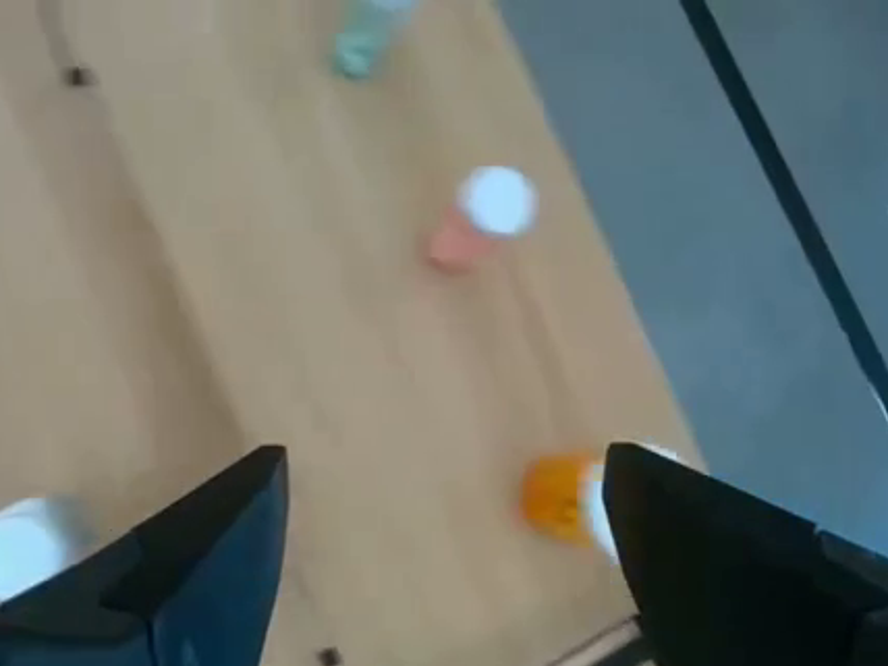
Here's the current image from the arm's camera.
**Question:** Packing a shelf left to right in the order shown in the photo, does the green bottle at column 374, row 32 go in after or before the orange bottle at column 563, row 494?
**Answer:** before

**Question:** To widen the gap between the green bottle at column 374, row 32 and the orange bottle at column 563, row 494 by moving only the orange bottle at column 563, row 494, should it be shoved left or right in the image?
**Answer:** right

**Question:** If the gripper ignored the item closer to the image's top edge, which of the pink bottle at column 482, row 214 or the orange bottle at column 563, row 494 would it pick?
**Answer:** the orange bottle

